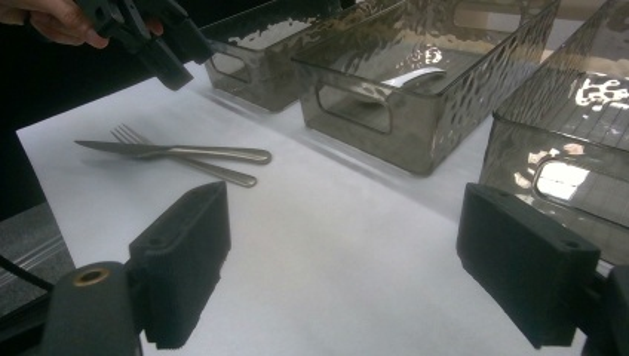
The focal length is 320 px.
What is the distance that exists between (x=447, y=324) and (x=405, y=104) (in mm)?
147

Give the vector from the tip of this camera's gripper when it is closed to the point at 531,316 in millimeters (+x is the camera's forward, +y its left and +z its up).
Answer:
(-41, -40, -24)

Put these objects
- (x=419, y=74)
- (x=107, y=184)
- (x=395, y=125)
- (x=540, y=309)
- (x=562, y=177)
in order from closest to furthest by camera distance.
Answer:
(x=540, y=309), (x=562, y=177), (x=395, y=125), (x=107, y=184), (x=419, y=74)

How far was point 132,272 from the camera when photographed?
0.07 meters

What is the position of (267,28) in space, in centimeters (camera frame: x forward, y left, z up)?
(49.5, 7.1, 23.0)

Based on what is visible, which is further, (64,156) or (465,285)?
(64,156)

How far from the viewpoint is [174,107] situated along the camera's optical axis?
42.9 cm

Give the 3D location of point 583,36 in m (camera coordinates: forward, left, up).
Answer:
(0.290, -0.244, 0.128)

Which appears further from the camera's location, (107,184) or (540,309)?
(107,184)

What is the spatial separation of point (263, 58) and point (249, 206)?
164 millimetres

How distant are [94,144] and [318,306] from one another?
1.058 ft

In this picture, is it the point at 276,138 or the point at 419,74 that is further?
the point at 419,74

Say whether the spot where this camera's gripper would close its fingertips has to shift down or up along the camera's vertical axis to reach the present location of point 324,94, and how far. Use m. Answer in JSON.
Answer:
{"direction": "up", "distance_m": 0.087}

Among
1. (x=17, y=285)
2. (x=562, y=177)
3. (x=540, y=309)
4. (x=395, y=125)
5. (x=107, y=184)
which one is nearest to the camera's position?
(x=540, y=309)

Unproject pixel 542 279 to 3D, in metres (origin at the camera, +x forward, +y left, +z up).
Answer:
(0.068, -0.049, -0.022)

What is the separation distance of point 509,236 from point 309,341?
143 millimetres

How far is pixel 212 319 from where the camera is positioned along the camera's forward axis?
0.664 ft

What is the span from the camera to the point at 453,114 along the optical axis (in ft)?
0.82

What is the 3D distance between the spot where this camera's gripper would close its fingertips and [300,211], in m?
0.15

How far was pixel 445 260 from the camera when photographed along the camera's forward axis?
0.21 metres

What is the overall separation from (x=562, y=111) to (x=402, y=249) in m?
0.23

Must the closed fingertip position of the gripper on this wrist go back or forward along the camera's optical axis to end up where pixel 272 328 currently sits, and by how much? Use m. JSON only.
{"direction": "forward", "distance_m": 0.081}

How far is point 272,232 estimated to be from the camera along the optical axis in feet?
0.82

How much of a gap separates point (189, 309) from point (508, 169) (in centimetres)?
20.4

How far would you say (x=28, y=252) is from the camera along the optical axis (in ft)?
3.97

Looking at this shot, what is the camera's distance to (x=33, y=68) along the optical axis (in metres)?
0.94

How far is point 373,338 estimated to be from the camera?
0.18m
